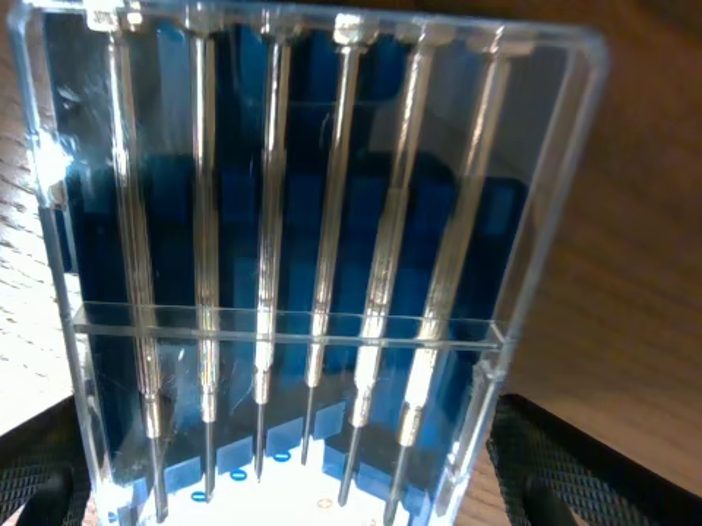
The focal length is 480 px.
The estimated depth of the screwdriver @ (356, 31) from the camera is 62 mm.
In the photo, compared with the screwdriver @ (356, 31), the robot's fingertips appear lower.
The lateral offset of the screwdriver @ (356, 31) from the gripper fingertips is 9 mm right.
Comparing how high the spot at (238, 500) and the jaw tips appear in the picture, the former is lower.
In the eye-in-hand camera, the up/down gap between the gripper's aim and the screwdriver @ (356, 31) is 73 mm up.
